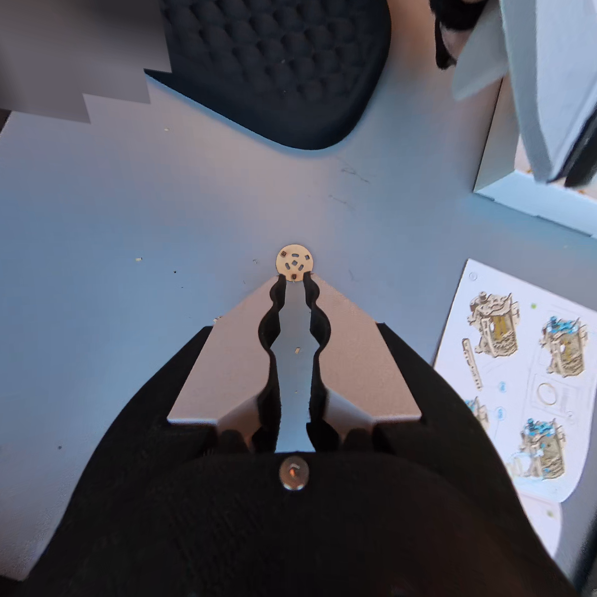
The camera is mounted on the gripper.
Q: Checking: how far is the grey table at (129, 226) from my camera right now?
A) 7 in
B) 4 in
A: A) 7 in
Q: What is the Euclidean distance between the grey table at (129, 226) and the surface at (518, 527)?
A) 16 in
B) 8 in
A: B) 8 in
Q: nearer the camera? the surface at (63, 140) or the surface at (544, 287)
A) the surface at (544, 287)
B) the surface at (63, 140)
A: B) the surface at (63, 140)
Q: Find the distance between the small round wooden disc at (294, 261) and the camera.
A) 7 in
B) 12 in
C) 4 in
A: A) 7 in
